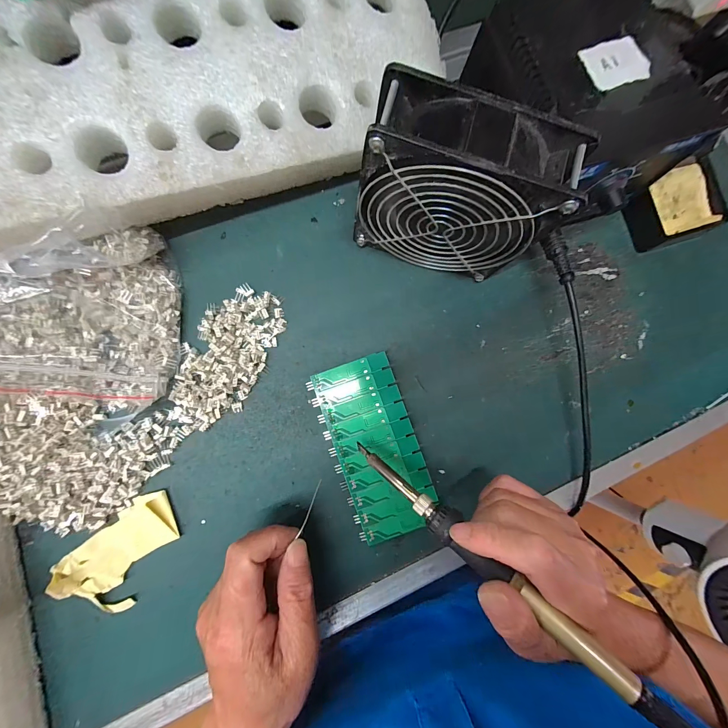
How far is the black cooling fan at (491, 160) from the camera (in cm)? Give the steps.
Edges: (367, 130), (585, 203)
Physical size ≈ 15.6 cm
Apparent size = √((585 - 367)² + (203 - 130)²) = 230 px
Focal length ≈ 320 px
Distance = focal length · physical size / apparent size = 320 · 15.6 / 230 = 21.7 cm
